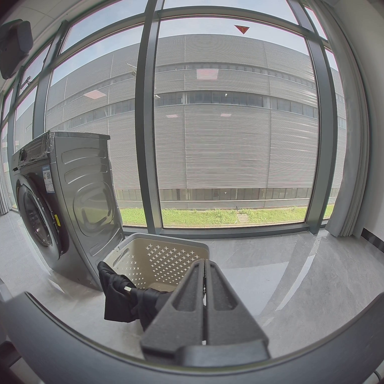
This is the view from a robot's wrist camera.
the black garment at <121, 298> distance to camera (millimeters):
301
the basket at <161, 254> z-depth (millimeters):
566
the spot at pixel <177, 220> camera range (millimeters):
1120
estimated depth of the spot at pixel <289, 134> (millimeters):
826
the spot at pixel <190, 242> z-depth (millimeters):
507
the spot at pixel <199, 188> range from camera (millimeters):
1019
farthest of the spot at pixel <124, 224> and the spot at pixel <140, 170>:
spot at pixel <124, 224>
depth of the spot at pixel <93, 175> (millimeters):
576
